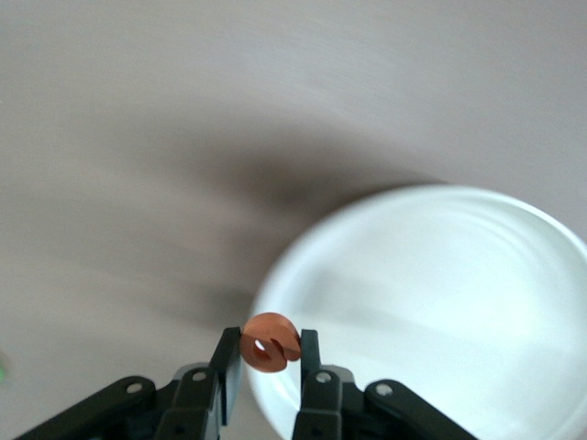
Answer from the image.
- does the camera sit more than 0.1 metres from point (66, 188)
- Yes
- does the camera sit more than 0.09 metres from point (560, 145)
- Yes
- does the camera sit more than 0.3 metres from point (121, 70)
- No
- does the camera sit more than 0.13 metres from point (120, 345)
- Yes
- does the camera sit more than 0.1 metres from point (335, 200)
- Yes
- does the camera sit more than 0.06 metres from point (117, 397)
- Yes
